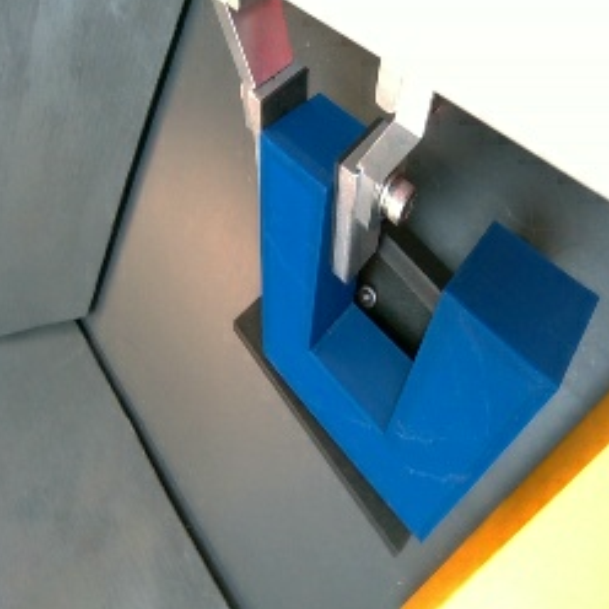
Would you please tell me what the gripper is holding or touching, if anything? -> The gripper has one arm of a blue U-shaped block between its fingers.
Work out how far the surface at column 374, row 568 is from the surface at column 200, row 33. -> 0.28 m
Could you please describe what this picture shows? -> A robot gripper's metal fingers are around one arm of a blue U-shaped block that sits on a black base over a grey surface, with a yellow-orange object in the lower right corner.
Work out how far the surface at column 290, row 114 is from the black fixture at pixel column 369, row 507. -> 0.13 m
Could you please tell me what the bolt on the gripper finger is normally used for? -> Fastening parts together
